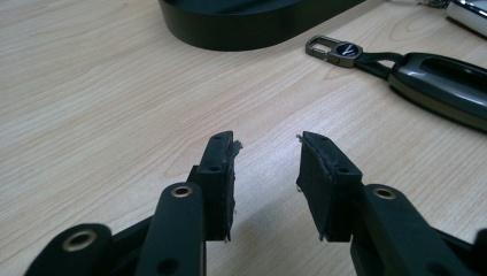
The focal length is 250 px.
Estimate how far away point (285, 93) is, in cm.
17.5
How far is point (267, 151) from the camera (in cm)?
14.8
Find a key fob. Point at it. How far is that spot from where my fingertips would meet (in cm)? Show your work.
Where the fingertips would meet: at (265, 142), depth: about 11.2 cm
Key fob: at (441, 83), depth: about 14.9 cm
Forward = object depth - fingertip depth = 14.9 - 11.2 = 3.7 cm
Right of the fingertips: about 11.0 cm
Down from the fingertips: about -3.5 cm
Straight-line distance = sqrt(forward^2 + right^2 + down^2) = sqrt(3.7^2 + 11.0^2 + (-3.5)^2) = 12.1 cm
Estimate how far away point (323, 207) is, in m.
0.08
